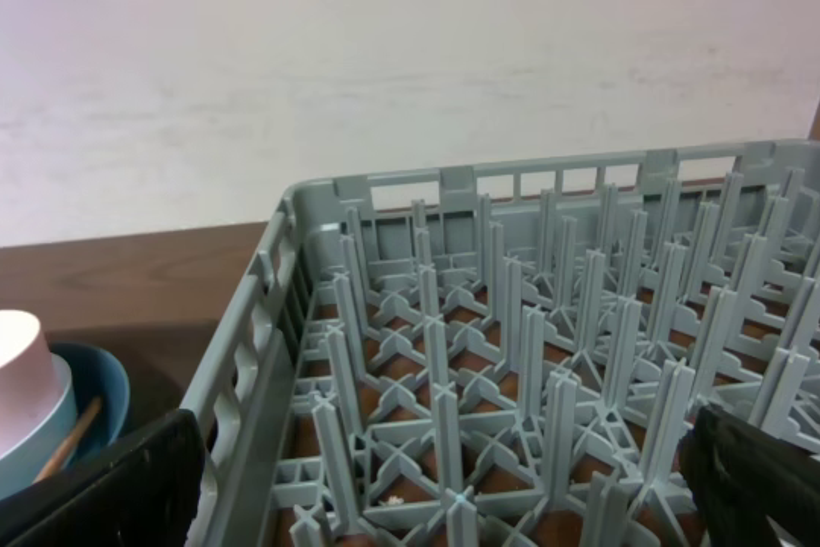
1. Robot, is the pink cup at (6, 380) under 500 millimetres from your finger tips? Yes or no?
yes
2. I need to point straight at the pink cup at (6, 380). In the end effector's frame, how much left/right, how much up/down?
left: 221 millimetres, down: 84 millimetres
